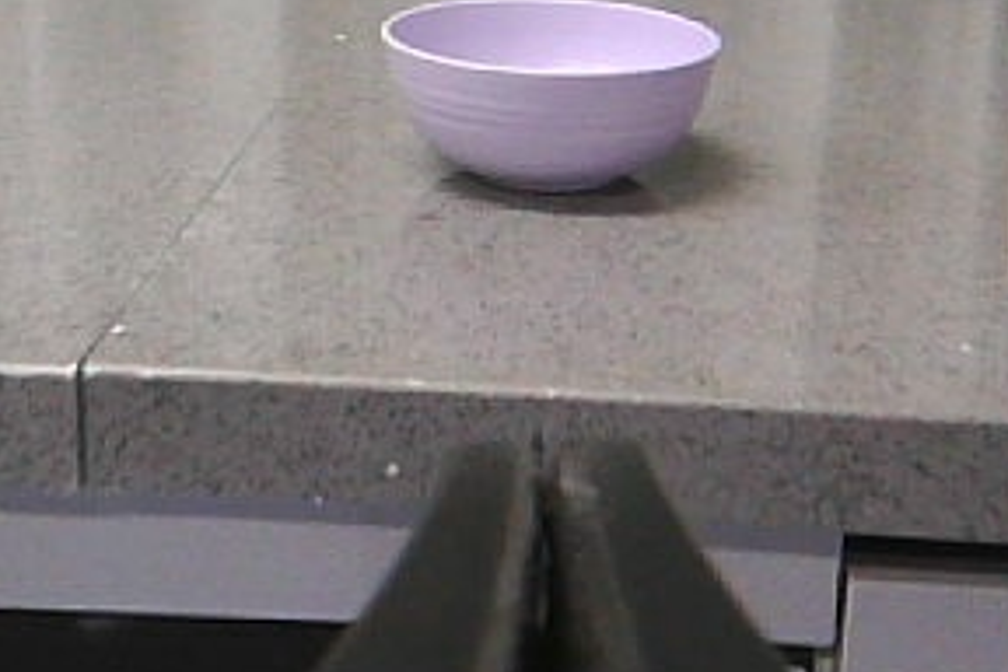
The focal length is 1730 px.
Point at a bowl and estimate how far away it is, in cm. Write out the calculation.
Location: (540, 92)
Opposite edges: (404, 94), (705, 94)
Size in the image = 705 - 404 = 301 px
True size ≈ 11.4 cm
Distance from the camera = focal length * true size / size in the image = 1730 * 11.4 / 301 = 65.5 cm
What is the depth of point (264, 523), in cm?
52.3
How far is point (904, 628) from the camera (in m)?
0.519
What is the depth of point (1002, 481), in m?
0.494
